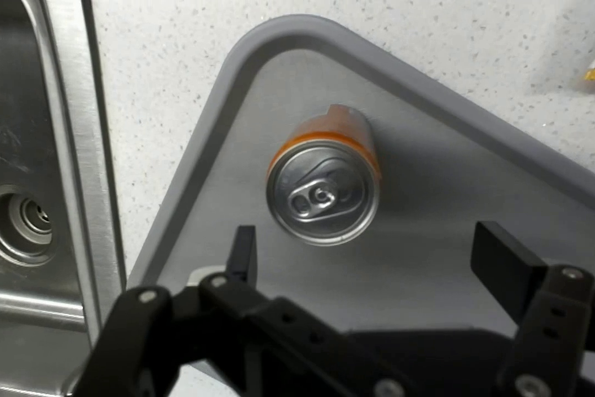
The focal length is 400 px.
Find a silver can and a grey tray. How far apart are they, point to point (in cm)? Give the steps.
Silver can: at (323, 189), depth: about 17.9 cm
Grey tray: at (468, 171), depth: about 26.5 cm
Gap across the image: about 10.4 cm
Depth gap = 26.5 - 17.9 = 8.6 cm
Distance = sqrt(gap across the image^2 + depth gap^2) = sqrt(10.4^2 + 8.6^2) = 13.5 cm
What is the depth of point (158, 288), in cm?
11.2
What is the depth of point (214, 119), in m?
0.264
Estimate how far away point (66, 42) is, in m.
0.278
